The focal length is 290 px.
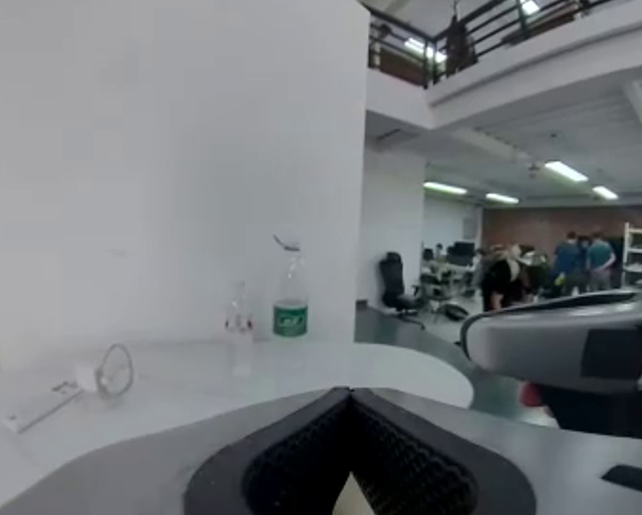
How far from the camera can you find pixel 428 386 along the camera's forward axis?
0.618m

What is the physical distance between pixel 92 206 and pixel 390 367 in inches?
36.67

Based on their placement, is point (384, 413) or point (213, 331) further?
point (213, 331)

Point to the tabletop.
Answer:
(204, 382)

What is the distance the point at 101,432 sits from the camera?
0.392m

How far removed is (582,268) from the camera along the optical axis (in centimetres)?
425.5

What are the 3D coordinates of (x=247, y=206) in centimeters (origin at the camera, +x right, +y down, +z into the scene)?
(-22.4, -15.6, 86.0)

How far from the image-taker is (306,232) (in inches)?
37.03

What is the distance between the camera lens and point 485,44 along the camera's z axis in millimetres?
2504

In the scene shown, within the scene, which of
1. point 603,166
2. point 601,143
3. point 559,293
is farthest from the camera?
point 559,293

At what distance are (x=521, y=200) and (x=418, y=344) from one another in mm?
5034

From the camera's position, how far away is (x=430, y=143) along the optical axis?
356.1 cm

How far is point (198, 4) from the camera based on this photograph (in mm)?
711

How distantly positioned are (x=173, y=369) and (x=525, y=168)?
202.37 inches

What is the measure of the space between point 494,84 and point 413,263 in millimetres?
2895

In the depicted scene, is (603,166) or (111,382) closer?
(111,382)

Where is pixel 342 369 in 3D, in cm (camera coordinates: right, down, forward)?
(5.4, 29.2, 72.0)

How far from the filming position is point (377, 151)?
4032 mm
